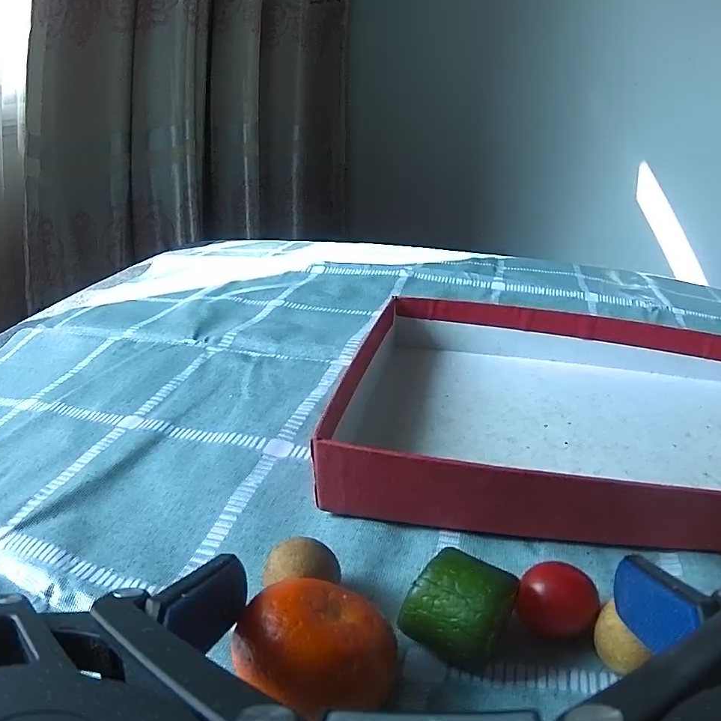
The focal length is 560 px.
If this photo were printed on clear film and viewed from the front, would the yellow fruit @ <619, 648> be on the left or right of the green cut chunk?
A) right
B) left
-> A
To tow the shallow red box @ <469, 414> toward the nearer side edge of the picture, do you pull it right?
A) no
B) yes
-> B
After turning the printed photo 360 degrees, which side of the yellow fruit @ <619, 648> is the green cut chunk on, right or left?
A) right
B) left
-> B
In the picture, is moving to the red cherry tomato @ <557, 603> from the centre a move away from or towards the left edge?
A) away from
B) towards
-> A
